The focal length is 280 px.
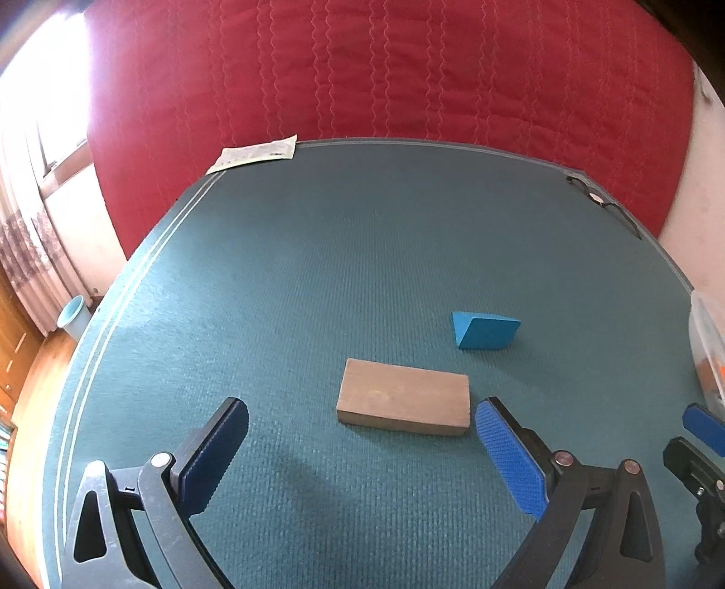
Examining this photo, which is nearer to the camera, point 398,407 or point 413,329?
point 398,407

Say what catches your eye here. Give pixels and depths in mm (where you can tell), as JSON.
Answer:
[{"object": "blue wedge", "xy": [485, 331], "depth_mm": 135}, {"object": "red quilted cover", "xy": [408, 68]}, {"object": "flat brown wooden block", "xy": [403, 403], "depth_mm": 114}, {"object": "teal table mat", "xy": [317, 272], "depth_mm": 188}, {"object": "paper leaflet", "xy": [254, 154], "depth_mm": 365}, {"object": "wristwatch", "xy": [598, 200]}]

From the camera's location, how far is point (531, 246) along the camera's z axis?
0.22m

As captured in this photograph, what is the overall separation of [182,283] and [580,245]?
0.38 m

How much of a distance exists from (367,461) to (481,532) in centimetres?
6.2

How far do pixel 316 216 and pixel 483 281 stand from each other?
0.15 meters

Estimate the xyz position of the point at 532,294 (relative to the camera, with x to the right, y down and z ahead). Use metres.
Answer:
(0.123, -0.018, 0.177)

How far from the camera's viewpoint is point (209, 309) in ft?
0.55

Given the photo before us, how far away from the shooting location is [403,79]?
35.1cm

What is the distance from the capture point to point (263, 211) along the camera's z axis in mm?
249

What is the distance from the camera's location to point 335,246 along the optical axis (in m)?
0.21

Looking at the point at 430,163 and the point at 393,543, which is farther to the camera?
the point at 430,163

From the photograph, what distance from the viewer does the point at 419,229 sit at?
0.732 ft

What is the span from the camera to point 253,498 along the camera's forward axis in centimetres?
9.7

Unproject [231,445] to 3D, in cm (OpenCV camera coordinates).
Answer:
(-5.0, 4.8, 9.0)

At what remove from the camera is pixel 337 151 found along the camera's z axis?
1.207 ft

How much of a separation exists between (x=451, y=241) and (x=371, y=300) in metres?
0.10

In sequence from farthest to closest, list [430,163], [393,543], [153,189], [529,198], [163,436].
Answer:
1. [153,189]
2. [430,163]
3. [529,198]
4. [163,436]
5. [393,543]
